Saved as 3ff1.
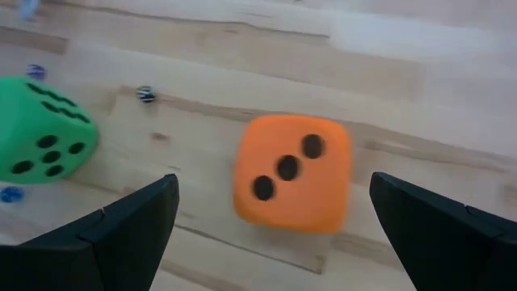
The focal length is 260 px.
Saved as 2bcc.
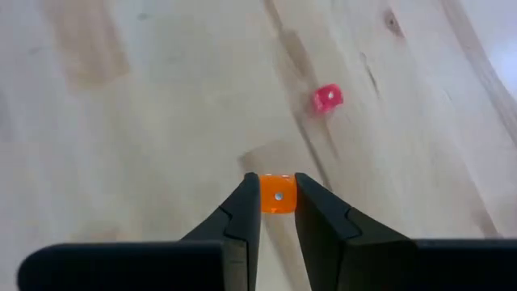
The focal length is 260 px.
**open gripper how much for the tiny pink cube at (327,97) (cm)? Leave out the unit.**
2.0

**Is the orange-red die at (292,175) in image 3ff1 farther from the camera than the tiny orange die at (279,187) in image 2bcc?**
Yep.

